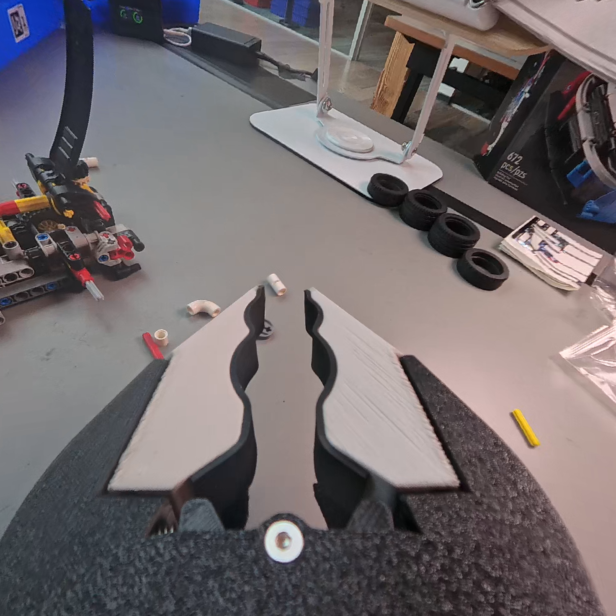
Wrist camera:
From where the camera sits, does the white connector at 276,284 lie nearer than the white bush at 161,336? nope
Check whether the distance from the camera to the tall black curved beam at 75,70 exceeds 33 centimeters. nope
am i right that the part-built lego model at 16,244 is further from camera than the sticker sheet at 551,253 nope
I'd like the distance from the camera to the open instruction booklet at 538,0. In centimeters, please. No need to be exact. Looks like 26 centimeters.
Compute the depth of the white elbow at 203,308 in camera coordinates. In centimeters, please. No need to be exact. Roughly 22 centimeters from the viewpoint.
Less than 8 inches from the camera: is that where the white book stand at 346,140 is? nope
